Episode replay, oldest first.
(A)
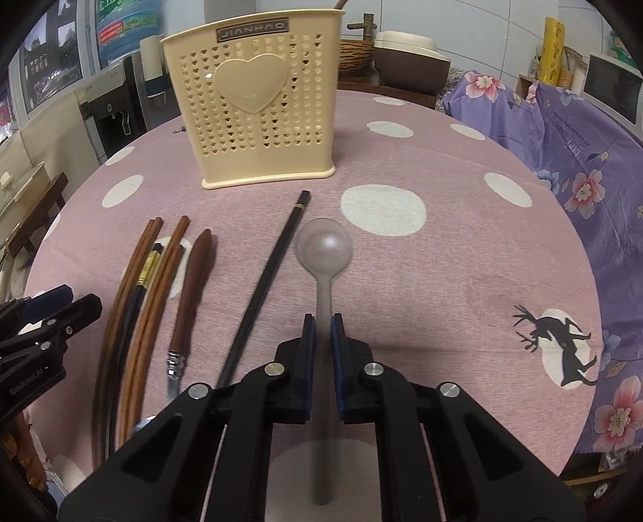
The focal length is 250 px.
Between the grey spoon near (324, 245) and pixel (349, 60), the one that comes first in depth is the grey spoon near (324, 245).
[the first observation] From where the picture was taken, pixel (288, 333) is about 5.0 in away.
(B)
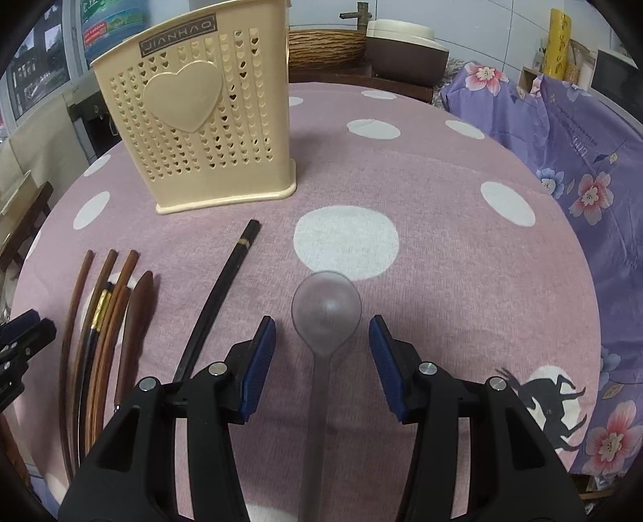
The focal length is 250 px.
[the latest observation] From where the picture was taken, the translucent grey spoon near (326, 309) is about 5.2 in away.
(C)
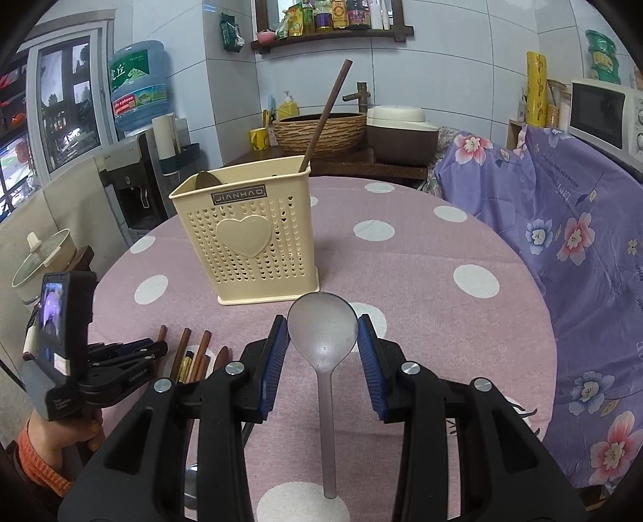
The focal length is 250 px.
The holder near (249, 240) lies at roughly 9.4 in from the camera.
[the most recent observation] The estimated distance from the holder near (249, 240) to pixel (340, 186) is 15.2 in.
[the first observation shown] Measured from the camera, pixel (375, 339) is 4.9 in away.
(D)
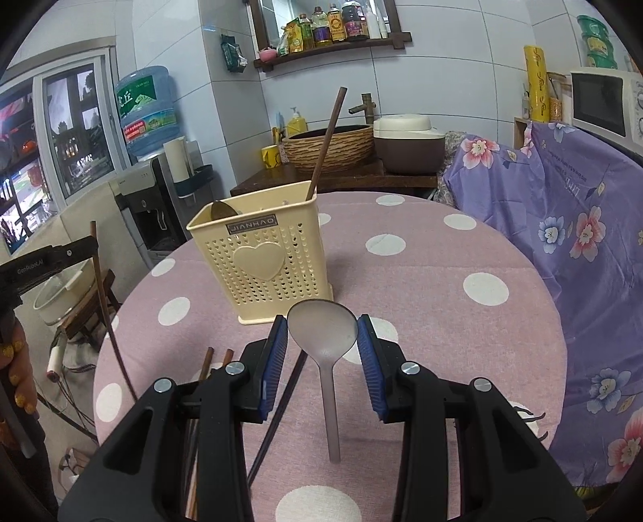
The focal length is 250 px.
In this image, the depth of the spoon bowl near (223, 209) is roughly 11.1 in.
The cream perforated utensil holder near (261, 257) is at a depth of 10.0 in.
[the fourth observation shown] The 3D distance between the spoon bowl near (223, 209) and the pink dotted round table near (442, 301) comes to 11.7 in.
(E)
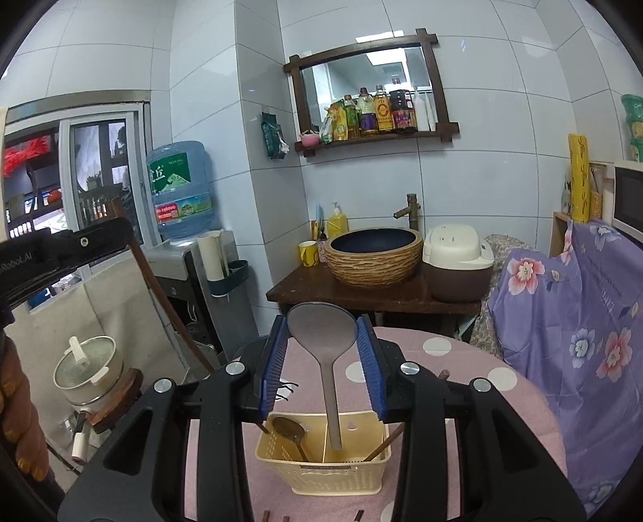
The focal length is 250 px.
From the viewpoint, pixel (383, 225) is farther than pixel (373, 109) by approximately 9.8 in.
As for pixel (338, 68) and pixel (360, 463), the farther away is pixel (338, 68).
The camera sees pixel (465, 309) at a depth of 25.6 in.
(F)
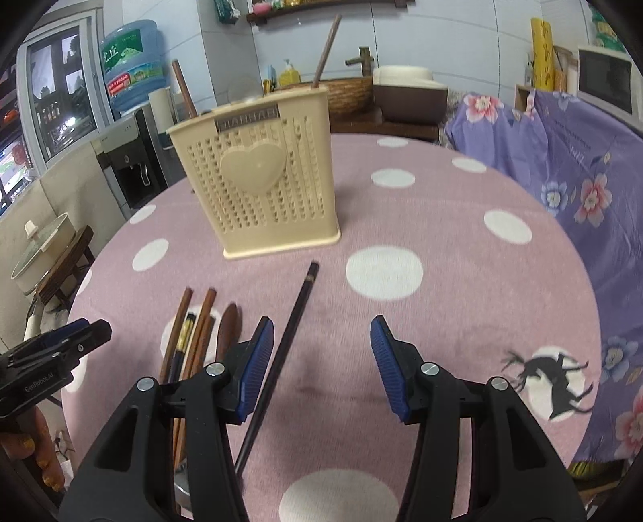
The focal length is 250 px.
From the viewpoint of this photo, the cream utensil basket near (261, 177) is 7.8 in away.
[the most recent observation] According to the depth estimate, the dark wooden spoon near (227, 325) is 7.2 in from the camera.
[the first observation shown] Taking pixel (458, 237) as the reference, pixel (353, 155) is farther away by 3.1 in.
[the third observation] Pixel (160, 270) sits 14.4 in from the camera.
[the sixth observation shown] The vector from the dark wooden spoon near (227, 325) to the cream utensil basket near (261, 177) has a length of 5.0 in.
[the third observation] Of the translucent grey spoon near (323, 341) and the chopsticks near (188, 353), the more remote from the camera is the chopsticks.
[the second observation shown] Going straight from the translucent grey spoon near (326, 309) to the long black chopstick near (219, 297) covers 2.5 in.
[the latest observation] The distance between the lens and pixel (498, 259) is 8.2 in.
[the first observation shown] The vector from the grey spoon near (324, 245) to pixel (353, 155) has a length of 5.6 in.
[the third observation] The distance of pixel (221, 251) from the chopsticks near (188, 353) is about 4.8 in.
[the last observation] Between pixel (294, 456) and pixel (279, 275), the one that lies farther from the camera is pixel (279, 275).
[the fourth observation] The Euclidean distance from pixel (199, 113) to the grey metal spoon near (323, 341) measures 42.8 in.
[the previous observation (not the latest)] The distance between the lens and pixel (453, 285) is 24.9 in.
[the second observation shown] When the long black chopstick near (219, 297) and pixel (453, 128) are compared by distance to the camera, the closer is the long black chopstick near (219, 297).
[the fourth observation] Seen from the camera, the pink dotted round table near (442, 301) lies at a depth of 11.3 in.
